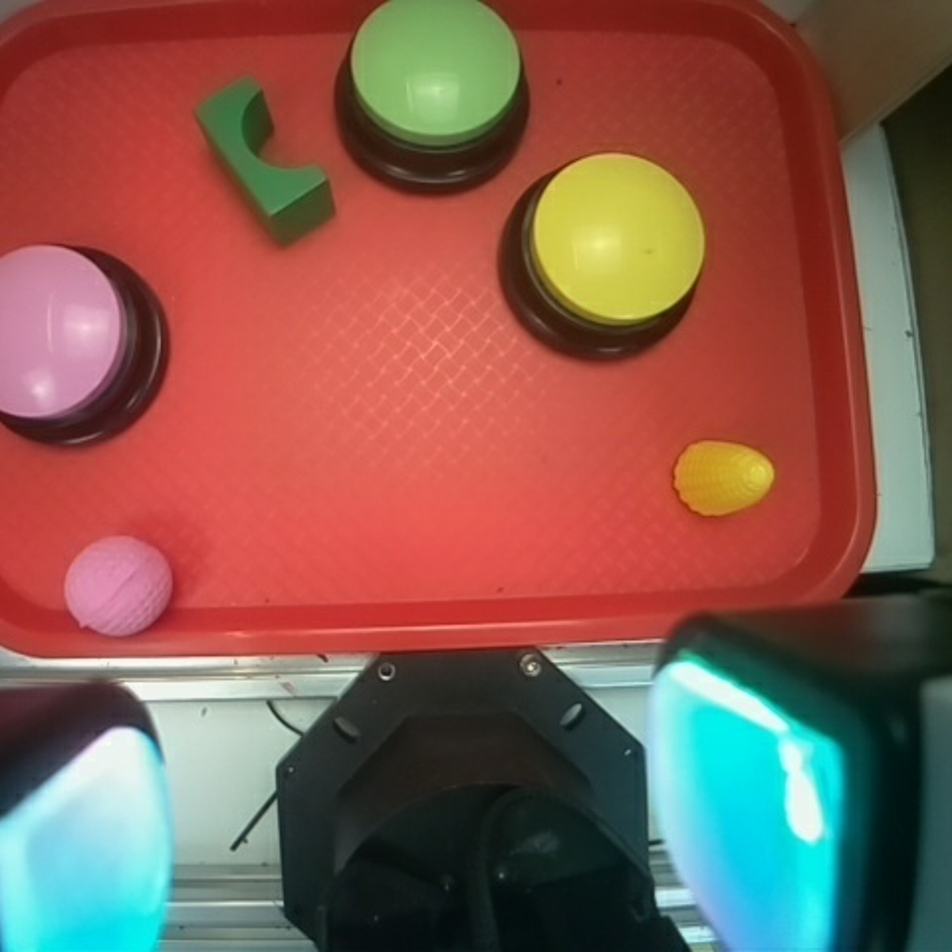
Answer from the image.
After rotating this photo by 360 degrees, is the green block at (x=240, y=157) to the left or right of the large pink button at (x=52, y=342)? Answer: right
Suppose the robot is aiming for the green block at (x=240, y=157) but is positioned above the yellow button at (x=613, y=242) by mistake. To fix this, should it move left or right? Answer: left
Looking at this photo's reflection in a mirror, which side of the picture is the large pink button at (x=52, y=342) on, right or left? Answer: right
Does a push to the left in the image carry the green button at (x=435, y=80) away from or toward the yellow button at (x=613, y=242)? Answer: away from
